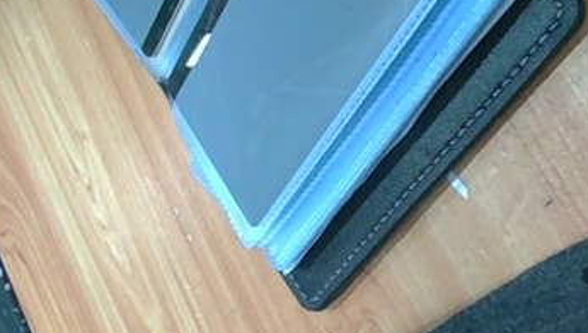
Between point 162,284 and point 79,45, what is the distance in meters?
0.088

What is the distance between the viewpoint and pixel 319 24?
0.172 meters

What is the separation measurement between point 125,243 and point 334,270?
101mm

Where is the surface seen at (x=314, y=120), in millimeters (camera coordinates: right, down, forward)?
(5, -10, 174)

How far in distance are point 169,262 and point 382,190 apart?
0.318 ft

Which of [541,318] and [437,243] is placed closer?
[541,318]

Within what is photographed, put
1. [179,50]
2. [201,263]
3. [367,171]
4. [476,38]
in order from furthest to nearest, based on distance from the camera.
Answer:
[201,263] > [179,50] > [367,171] > [476,38]

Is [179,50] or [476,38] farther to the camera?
[179,50]

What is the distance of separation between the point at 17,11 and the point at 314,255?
0.170 meters

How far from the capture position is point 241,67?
192 mm

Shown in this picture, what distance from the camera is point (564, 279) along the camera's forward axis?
0.146 metres

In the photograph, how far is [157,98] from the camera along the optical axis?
0.242m

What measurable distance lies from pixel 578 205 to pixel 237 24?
0.095m

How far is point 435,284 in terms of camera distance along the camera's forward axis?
173 mm

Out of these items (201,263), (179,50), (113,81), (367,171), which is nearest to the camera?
(367,171)

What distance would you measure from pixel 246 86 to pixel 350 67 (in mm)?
35

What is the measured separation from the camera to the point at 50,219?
0.295 metres

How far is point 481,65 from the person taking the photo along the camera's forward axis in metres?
0.155

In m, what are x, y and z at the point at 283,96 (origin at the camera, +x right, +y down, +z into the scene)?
(-0.002, -0.016, 0.181)

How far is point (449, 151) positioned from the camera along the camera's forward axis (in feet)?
0.533

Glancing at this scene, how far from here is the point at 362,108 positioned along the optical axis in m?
0.164

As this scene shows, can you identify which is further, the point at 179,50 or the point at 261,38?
the point at 179,50

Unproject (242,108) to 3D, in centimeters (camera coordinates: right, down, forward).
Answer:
(-1.2, -1.4, 19.2)
